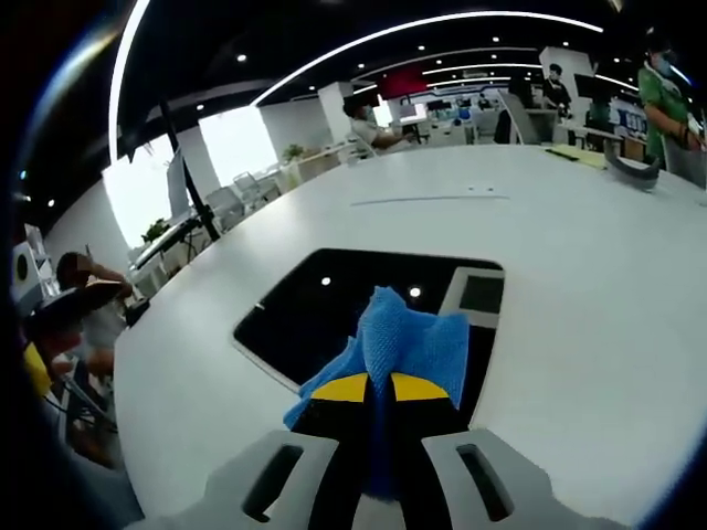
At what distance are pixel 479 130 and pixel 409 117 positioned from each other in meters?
0.884

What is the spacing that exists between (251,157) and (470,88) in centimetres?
585.7

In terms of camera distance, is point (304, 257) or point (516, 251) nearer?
point (516, 251)

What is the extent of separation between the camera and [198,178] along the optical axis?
3333mm

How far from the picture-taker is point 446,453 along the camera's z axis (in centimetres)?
4.8

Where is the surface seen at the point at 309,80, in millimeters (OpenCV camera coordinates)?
(-1336, -4485, 3982)

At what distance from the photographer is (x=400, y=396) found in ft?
0.275

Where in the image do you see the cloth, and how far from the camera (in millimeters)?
(407, 345), 121 millimeters

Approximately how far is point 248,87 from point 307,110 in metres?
2.054

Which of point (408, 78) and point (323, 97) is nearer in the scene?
point (408, 78)

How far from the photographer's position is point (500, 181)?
0.356 meters

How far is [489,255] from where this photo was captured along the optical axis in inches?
8.01

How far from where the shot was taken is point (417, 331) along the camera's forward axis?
12.7 cm

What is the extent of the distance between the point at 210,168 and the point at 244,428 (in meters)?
4.978

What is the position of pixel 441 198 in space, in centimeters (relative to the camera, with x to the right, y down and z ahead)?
(12.2, -11.9, 35.4)

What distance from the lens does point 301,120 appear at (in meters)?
4.903

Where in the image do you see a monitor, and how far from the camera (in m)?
(182,177), 0.524 m

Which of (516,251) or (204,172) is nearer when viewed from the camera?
(516,251)

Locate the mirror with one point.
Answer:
(320, 310)

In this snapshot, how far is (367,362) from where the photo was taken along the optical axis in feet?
0.373
